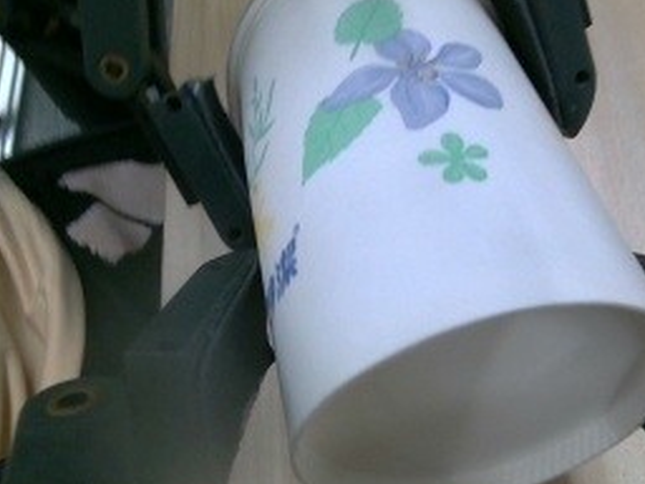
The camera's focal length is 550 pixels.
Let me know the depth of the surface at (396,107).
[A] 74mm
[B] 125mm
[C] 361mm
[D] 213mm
A
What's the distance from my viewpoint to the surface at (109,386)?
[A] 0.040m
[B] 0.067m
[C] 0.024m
B
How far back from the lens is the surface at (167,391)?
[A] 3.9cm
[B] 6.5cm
B
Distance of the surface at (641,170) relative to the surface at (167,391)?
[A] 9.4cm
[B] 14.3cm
B
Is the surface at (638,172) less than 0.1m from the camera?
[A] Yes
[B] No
B
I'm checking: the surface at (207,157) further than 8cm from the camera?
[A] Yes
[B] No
A
